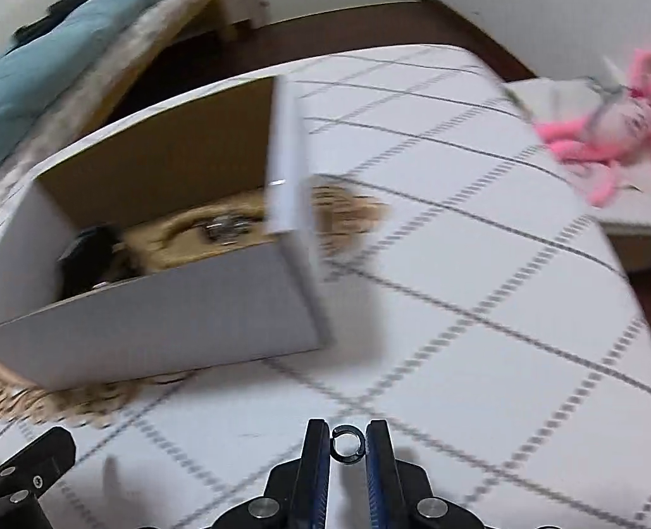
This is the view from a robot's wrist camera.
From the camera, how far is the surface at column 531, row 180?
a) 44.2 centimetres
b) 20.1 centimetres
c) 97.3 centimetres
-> b
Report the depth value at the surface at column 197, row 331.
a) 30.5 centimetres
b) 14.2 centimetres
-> b
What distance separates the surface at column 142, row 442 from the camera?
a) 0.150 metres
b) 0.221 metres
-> a
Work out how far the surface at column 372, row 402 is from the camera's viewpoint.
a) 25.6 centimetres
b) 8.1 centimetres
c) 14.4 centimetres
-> c
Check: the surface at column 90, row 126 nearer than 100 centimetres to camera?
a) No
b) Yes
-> b
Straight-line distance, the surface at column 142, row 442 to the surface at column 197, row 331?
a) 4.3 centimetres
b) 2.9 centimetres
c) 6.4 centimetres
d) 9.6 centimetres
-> c
